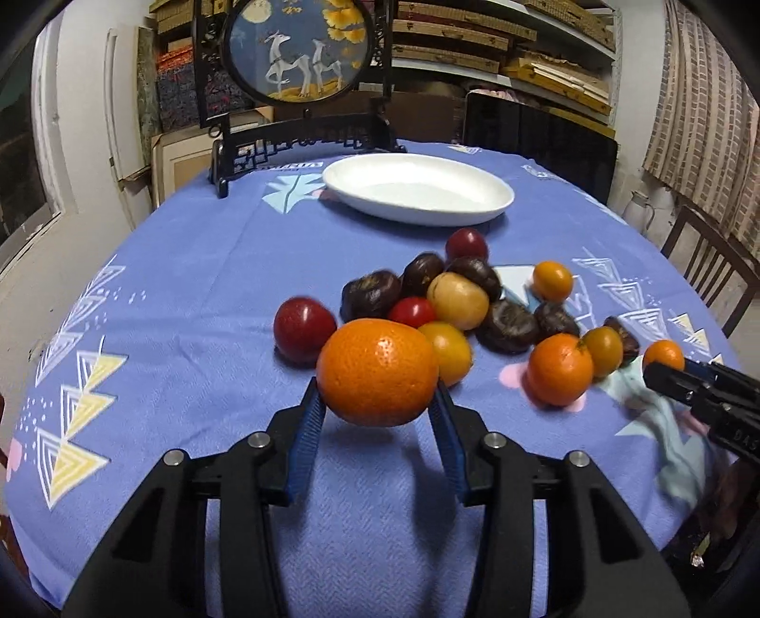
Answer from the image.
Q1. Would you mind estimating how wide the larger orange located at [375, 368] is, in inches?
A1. 1.7in.

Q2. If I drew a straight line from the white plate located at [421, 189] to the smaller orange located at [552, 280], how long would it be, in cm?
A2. 25.3cm.

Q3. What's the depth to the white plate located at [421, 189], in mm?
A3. 400mm.

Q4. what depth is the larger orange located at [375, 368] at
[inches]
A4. 3.8in.

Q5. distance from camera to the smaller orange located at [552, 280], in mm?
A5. 216mm.

